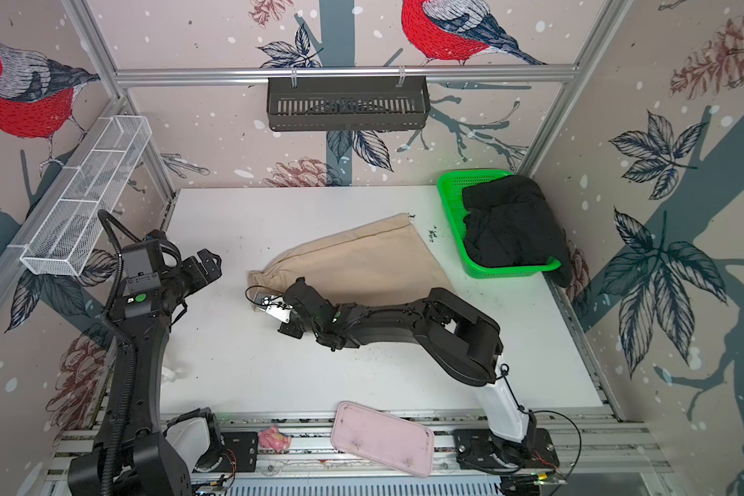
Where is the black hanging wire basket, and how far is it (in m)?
(310, 103), 0.953 m
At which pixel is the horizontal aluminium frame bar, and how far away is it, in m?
(283, 75), 0.919 m
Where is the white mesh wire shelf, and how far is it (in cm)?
(64, 242), 71.1 cm
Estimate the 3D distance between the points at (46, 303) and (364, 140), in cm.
90.3
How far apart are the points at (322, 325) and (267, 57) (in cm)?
67.7
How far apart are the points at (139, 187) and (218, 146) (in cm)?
27.0
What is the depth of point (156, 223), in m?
1.20
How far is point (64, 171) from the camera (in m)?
0.77
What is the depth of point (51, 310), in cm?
75.6
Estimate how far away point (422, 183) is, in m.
1.25
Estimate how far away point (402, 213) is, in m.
1.17
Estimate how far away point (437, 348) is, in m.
0.51
